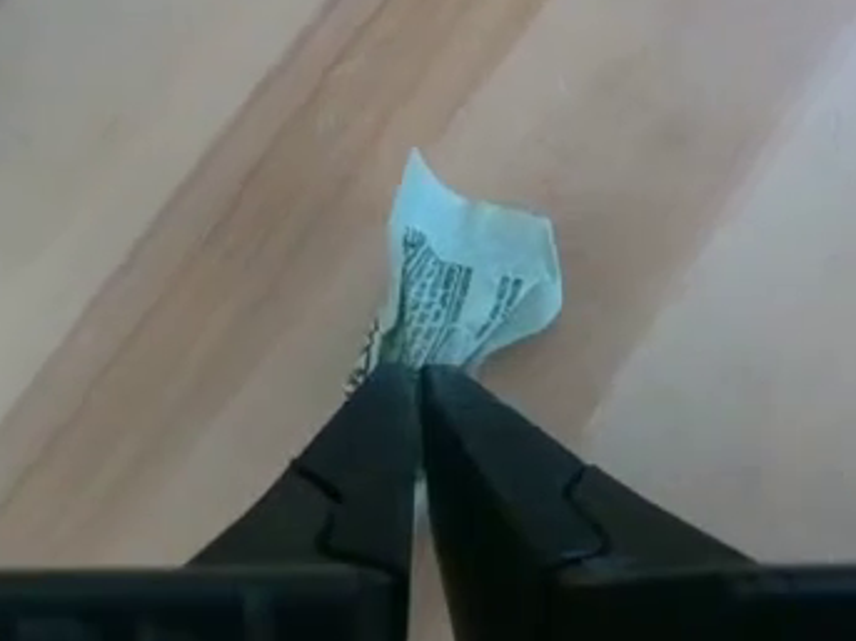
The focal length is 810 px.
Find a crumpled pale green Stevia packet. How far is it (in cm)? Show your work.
Location: (467, 275)
Edges: (393, 260), (563, 297)
Apparent size = sqrt((563 - 393)**2 + (297 - 260)**2) = 174 px
Real size ~ 2.5 cm
Distance from the camera = focal length * real size / apparent size = 810 * 2.5 / 174 = 11.6 cm
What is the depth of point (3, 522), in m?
0.122
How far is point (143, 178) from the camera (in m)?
0.138
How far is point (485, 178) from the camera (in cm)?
12.7
